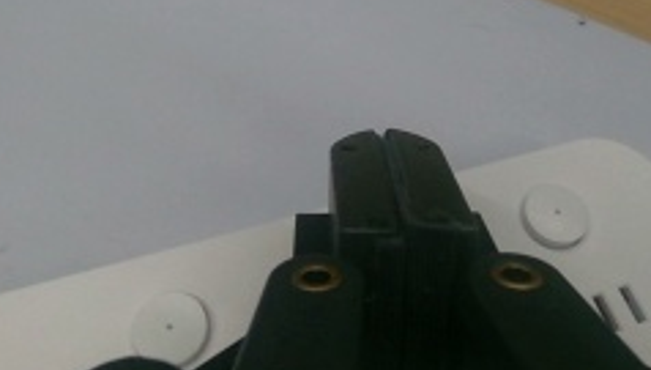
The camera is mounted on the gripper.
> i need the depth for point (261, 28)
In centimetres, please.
19.1cm
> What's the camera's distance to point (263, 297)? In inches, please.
2.7in
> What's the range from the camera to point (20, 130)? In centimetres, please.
16.8cm
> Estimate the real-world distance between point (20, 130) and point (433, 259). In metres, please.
0.139m
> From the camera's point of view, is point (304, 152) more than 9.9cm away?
Yes
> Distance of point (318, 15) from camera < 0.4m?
Yes
